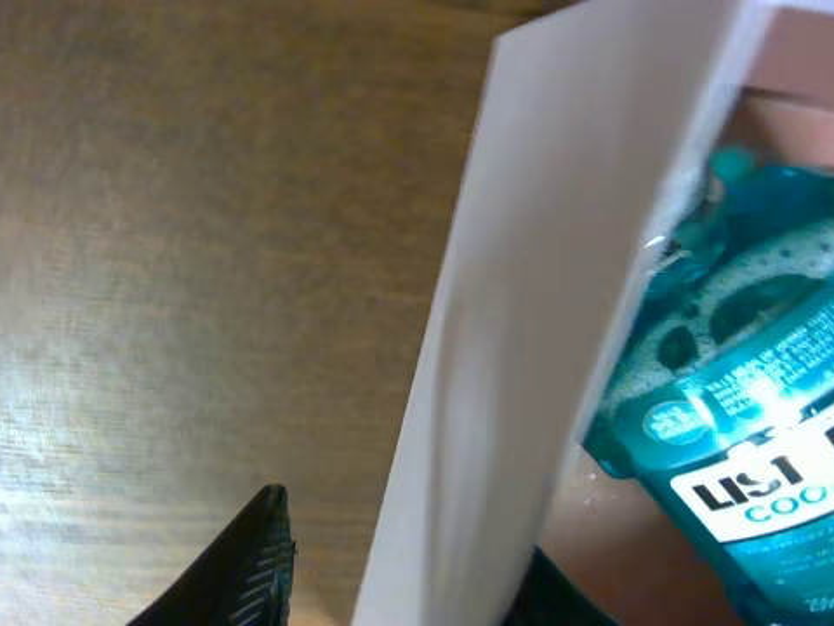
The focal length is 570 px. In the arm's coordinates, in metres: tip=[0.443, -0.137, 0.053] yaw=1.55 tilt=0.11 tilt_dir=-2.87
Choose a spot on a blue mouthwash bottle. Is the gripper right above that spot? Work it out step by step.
Blue mouthwash bottle: pixel (763, 423)
Going straight down, the gripper lands at: (381, 360)
Gap right in the picture ≈ 0.077 m
Gap up in the picture ≈ 0.008 m (measured parallel to the ground, though from here the point appears below the landing spot)
Picture right, in the arm's axes = (cos(yaw), sin(yaw)) = (cos(1.55), sin(1.55)) = (0.021, 1.000)
Picture up, in the arm's axes = (-sin(yaw), cos(yaw)) = (-1.000, 0.021)
Move = gap right × picture right + gap up × picture up = 0.077 × (0.021, 1.000) + 0.008 × (-1.000, 0.021) = (-0.006, 0.077) m
Target = tip + move = (0.443, -0.137) + (-0.006, 0.077) = (0.437, -0.060) m
Distance to move = √((-0.006)² + 0.077²) = 0.077 m
Lined up (within 0.02 m)? 0.077 ≥ 0.02, so no
